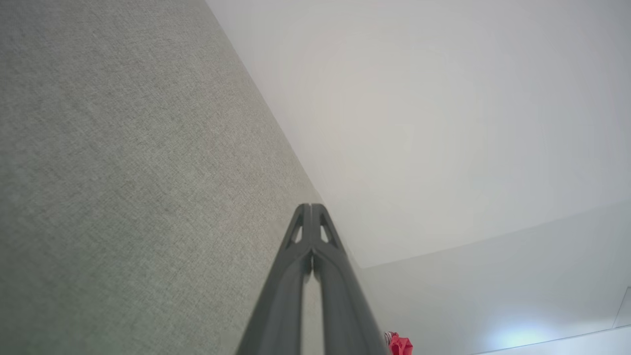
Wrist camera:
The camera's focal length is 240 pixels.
Prompt: What's the range from the camera to pixel [126, 110]? A rough figure will do.
Response: 7 inches.

Prompt: Which is farther out, pixel [191, 179] or pixel [129, 241]?
Response: Pixel [191, 179].

Prompt: Depth to pixel [270, 136], please. A rough figure will do.
Response: 14 inches.

Prompt: Is pixel [197, 196] or is pixel [186, 277] the farther one from the camera?
Response: Pixel [197, 196].

Prompt: For the log: distance between pixel [126, 110] and pixel [201, 295]? A rough figure will do.
Response: 6 inches.

Prompt: What's the z-distance of pixel [201, 295] from the camera? A rough figure will do.
Response: 7 inches.

